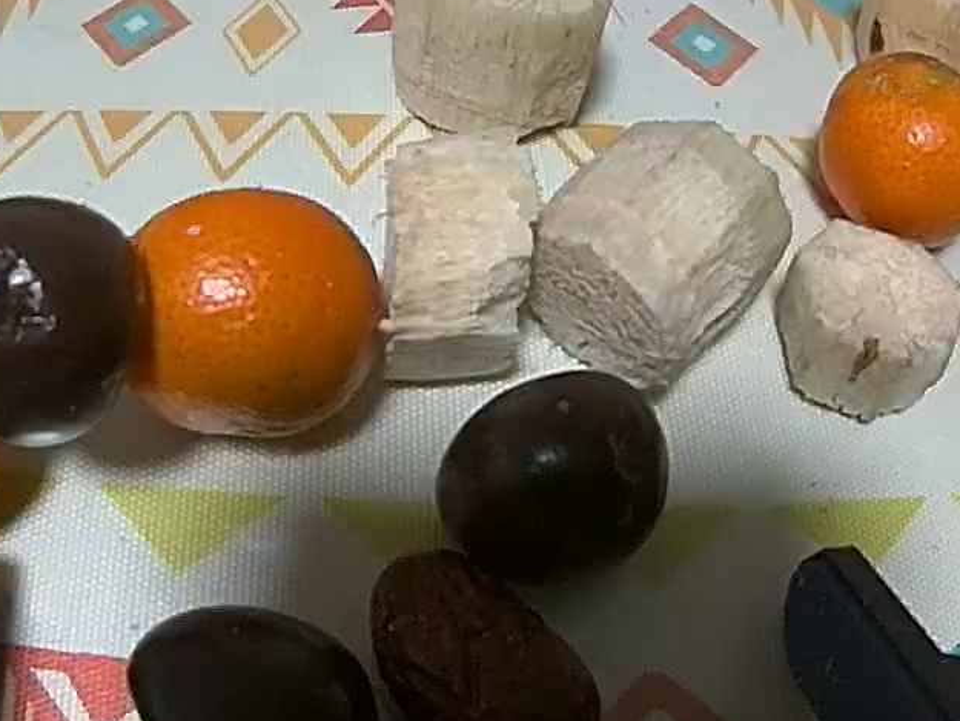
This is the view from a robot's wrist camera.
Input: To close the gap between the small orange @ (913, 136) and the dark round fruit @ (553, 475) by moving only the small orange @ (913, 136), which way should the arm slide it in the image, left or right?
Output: left
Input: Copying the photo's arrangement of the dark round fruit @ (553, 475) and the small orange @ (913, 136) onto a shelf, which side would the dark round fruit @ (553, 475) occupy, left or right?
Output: left
